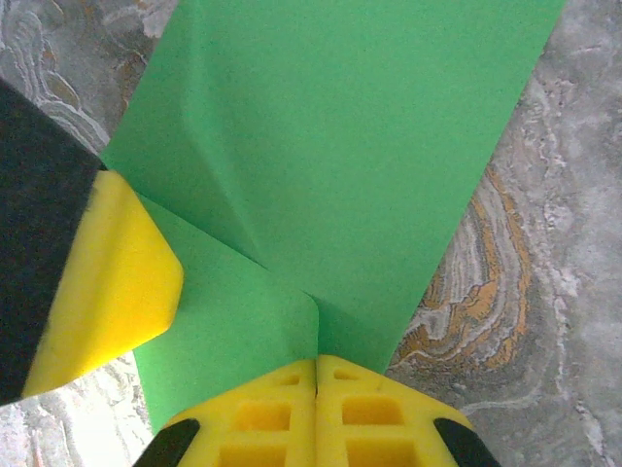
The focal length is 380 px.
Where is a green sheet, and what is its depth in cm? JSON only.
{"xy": [321, 133], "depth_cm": 9.9}
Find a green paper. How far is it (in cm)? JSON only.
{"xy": [243, 325], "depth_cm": 9.8}
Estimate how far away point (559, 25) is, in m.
0.092
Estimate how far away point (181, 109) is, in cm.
10.8
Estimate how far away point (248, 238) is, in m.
0.102
